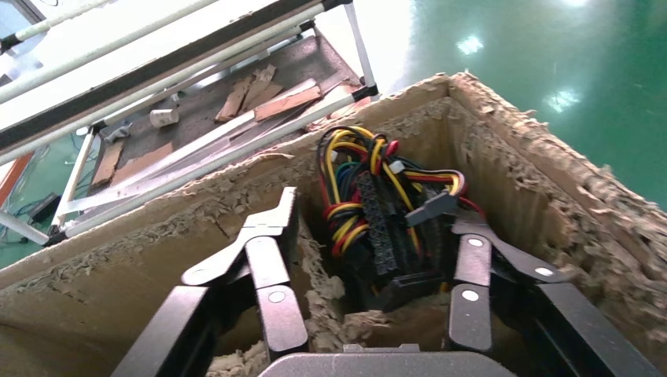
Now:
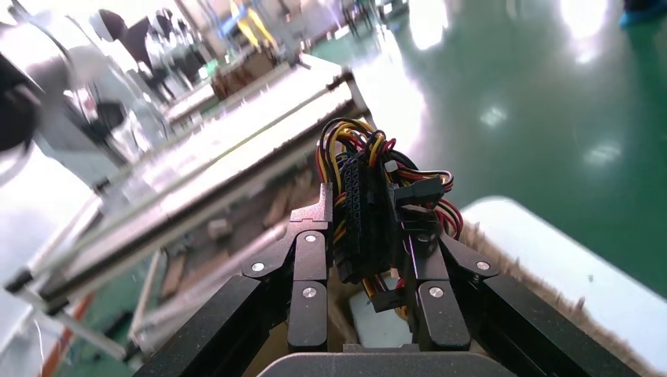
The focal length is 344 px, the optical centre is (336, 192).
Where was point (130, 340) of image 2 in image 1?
[55, 226]
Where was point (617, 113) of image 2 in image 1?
[599, 54]
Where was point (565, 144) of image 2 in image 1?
[541, 79]
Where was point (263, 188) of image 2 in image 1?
[216, 79]
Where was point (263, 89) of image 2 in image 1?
out of view
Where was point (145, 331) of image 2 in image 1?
[73, 218]
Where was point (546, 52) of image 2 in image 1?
out of view
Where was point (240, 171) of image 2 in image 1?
[187, 45]
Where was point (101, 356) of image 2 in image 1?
[28, 240]
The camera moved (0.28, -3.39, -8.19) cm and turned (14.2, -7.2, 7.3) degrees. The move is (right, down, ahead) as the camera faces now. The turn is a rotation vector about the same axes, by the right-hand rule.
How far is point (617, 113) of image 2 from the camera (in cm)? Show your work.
Match in image 1: (599, 54)
Lens distortion: small
With the camera's turn undone = (599, 54) rotated by (-14.2, 7.2, -7.3) degrees = (633, 102)
Disparity in x = 633 - 617 = 16 px
Pixels from centre = 633 - 336 = 297 px
Depth = (focal length · move right - pixels from centre · move ahead) / disparity = (344 · 0.28 - 297 · (-8.19)) / 16 = (96.32 - (-2432.43)) / 16 = 2528.75 / 16 = 158.0 cm
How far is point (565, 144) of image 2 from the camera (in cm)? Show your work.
Match in image 1: (541, 79)
Lens distortion: small
With the camera's turn undone = (541, 79) rotated by (-14.2, 7.2, -7.3) degrees = (578, 135)
Disparity in x = 578 - 565 = 13 px
Pixels from centre = 578 - 336 = 242 px
Depth = (focal length · move right - pixels from centre · move ahead) / disparity = (344 · 0.28 - 242 · (-8.19)) / 13 = (96.32 - (-1981.98)) / 13 = 2078.3 / 13 = 159.9 cm
